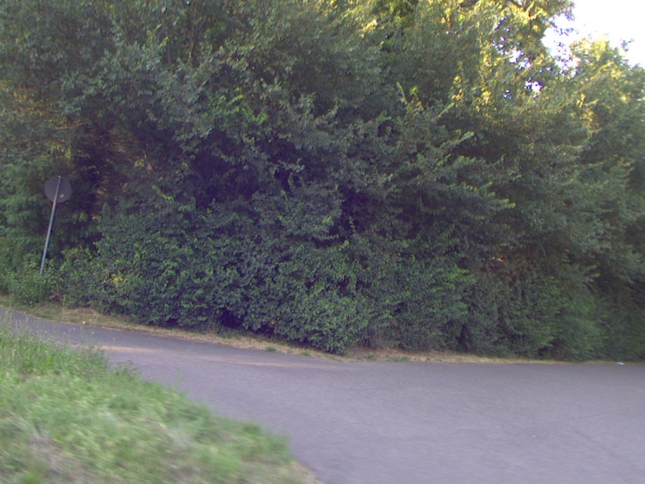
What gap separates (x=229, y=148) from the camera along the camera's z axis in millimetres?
12131

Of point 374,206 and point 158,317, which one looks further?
point 374,206

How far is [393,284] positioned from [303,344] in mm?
2469

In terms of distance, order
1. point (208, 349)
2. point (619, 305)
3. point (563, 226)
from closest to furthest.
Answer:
point (208, 349)
point (563, 226)
point (619, 305)

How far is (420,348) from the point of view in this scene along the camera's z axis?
599 inches

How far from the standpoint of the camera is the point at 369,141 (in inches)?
521

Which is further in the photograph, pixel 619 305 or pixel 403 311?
pixel 619 305

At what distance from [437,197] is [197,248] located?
17.2 ft

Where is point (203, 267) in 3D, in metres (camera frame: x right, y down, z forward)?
(-2.40, 0.49, 12.35)

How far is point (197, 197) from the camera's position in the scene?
41.9 ft

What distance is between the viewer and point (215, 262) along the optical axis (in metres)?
12.3

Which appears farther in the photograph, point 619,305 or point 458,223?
point 619,305

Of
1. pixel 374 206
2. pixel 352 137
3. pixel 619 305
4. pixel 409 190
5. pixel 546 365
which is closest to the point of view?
pixel 352 137

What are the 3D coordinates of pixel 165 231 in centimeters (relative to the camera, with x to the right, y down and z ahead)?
(-334, -23, 1295)

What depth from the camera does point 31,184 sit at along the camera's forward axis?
13966 millimetres

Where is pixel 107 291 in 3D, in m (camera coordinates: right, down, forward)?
(-4.54, 1.01, 12.63)

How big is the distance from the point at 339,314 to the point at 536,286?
998cm

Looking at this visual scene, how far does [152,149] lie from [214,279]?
2.88 metres

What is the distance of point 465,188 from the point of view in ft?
43.0

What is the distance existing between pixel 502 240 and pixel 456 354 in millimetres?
3446

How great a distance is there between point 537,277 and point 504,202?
779 cm

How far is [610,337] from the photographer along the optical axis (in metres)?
27.2

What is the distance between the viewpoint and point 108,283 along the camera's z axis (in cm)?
1255
